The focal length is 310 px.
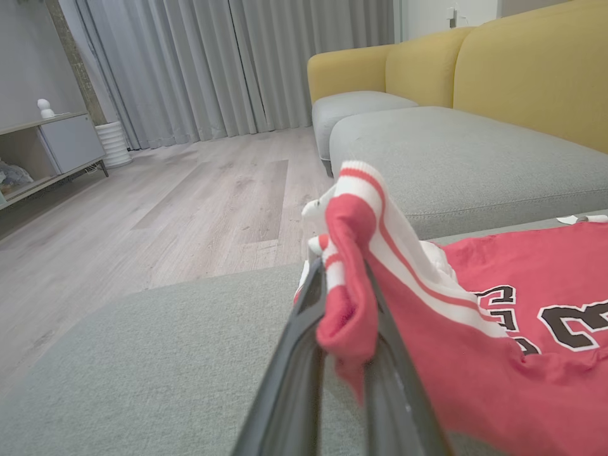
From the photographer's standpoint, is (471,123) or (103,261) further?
(103,261)

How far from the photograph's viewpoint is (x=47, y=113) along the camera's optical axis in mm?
2337

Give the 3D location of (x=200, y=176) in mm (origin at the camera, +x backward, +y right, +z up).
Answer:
(-2216, -701, 352)

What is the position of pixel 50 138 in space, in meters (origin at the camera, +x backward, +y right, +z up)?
(-2.076, -1.584, 0.561)

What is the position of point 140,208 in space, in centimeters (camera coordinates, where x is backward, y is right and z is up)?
(-180.6, -89.4, 10.9)

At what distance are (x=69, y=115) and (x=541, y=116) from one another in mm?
2727

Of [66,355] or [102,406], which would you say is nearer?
[102,406]

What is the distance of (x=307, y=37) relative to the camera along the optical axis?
3.134 meters

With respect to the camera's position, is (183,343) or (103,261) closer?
(183,343)

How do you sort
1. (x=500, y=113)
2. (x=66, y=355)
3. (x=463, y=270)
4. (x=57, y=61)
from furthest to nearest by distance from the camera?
(x=57, y=61)
(x=500, y=113)
(x=66, y=355)
(x=463, y=270)

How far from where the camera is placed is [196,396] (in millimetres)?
220

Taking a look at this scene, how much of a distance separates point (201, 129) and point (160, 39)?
0.876 m

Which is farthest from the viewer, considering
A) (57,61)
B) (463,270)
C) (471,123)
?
(57,61)

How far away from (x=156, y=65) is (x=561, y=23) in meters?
3.432

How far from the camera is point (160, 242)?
137.0cm

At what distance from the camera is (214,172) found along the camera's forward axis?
7.402ft

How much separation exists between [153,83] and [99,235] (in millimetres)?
2362

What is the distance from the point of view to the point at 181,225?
1485 millimetres

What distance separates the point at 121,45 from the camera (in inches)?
124.16

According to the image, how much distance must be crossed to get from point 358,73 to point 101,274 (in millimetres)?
2237

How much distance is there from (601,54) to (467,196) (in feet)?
1.788

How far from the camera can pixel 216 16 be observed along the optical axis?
3061 millimetres

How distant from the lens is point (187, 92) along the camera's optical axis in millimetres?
3337
